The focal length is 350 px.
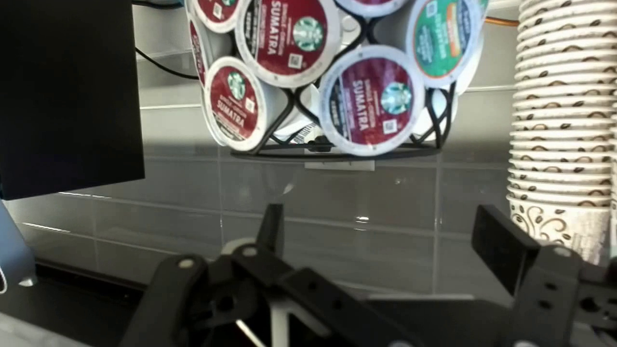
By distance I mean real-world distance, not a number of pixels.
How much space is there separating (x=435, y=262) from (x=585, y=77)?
1.062 feet

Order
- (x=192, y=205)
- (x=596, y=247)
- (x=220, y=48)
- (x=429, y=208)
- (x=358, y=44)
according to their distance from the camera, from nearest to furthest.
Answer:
(x=358, y=44) → (x=220, y=48) → (x=596, y=247) → (x=429, y=208) → (x=192, y=205)

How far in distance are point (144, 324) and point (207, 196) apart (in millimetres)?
651

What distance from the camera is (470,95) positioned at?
1.576ft

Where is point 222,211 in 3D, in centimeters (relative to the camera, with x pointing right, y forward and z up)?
(-17.5, 70.3, -7.4)

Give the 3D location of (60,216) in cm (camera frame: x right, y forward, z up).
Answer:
(-67.4, 95.4, -11.2)

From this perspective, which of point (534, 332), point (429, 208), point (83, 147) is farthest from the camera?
point (429, 208)

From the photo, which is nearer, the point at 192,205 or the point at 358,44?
the point at 358,44

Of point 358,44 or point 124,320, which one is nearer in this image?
point 358,44

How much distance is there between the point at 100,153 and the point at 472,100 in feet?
1.681

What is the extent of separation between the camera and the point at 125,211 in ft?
2.732

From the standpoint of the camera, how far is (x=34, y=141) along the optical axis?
0.413m

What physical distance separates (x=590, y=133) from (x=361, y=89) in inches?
10.09

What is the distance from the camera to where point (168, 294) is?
0.308 feet

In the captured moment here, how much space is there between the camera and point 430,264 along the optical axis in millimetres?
540

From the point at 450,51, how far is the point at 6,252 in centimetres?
48.2

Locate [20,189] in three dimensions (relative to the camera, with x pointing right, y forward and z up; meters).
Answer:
(-0.330, 0.402, -0.017)

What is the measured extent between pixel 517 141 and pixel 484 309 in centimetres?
31.0

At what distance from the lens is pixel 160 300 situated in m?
0.091

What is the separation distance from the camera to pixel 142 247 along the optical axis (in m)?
0.821

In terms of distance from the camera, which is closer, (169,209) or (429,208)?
(429,208)

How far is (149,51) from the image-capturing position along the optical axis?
0.722 m

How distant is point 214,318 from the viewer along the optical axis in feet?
0.373
